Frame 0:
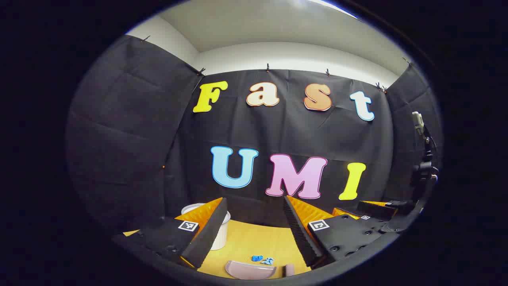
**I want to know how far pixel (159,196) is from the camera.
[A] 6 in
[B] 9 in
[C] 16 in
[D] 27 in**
D

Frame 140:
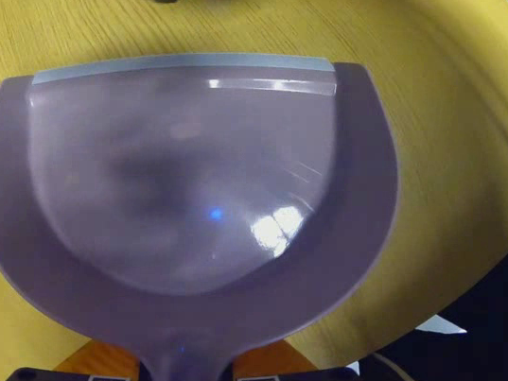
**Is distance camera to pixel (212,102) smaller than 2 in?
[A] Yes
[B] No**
B

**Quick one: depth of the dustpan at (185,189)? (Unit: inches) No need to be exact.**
5 in

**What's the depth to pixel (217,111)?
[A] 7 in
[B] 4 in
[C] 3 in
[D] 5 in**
D

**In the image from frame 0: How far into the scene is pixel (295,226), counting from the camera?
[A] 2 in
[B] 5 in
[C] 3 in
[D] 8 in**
C

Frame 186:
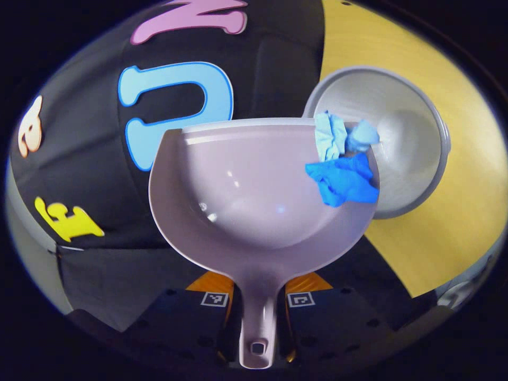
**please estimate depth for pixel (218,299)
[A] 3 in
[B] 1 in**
A

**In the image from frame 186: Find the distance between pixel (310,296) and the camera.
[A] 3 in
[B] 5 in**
A

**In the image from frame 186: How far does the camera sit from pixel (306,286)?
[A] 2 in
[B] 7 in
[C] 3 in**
C

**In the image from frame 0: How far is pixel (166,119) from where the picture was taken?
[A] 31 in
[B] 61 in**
A

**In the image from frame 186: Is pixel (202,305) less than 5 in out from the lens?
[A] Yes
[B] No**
A

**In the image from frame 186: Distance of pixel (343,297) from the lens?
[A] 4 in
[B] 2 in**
B

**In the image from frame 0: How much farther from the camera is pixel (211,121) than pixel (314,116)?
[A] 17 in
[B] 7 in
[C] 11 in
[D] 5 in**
B

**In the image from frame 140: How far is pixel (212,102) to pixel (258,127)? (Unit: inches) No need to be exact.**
1 in

